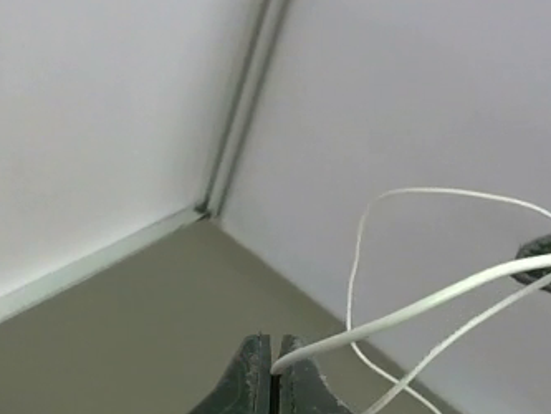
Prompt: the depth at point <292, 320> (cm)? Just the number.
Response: 70.2

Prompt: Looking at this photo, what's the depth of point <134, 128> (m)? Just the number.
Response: 0.651

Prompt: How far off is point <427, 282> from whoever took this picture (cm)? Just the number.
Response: 69.4

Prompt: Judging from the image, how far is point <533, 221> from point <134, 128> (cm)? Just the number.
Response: 39.6

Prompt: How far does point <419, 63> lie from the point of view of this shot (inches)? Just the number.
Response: 24.8

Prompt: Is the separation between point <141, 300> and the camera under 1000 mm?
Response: Yes.

